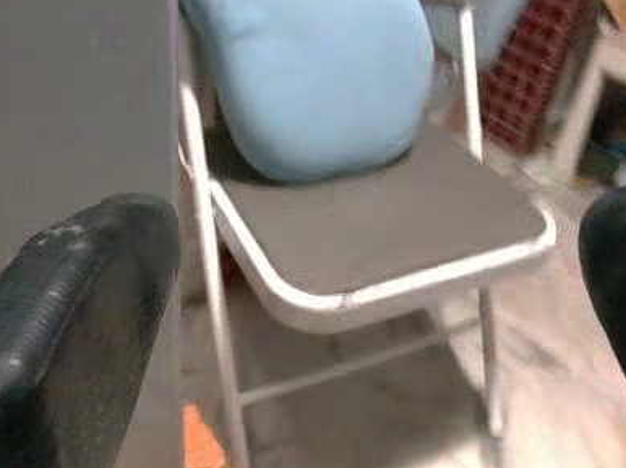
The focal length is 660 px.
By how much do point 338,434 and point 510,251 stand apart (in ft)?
1.300

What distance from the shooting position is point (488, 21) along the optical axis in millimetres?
951

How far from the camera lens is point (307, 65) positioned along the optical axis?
2.462ft

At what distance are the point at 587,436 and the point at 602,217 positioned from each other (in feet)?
3.471

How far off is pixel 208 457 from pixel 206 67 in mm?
431

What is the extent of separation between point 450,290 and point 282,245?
0.197 m

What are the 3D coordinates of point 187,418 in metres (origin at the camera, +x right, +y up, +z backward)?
(-0.142, -0.208, -0.765)

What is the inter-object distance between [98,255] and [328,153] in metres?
0.734

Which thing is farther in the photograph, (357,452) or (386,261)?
(357,452)

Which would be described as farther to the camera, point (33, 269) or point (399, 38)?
point (399, 38)

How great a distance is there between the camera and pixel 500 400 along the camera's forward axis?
106.1 centimetres

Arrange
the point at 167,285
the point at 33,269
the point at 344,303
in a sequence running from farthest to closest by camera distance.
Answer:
1. the point at 344,303
2. the point at 167,285
3. the point at 33,269

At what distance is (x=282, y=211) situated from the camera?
77.0 centimetres

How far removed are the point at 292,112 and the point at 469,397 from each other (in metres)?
0.569

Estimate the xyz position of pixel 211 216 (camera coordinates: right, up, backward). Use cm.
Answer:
(-11.8, 2.2, -77.5)

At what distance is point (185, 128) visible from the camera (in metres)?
0.762

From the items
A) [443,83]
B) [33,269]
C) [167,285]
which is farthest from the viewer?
[443,83]

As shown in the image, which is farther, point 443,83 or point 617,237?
point 443,83

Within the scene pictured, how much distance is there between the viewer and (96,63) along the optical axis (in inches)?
13.13

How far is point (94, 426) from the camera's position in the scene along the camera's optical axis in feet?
0.252

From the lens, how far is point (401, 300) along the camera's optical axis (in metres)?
0.716

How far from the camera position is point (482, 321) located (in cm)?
97.4

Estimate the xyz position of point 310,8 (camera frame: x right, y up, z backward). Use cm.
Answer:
(-0.3, 25.6, -73.2)
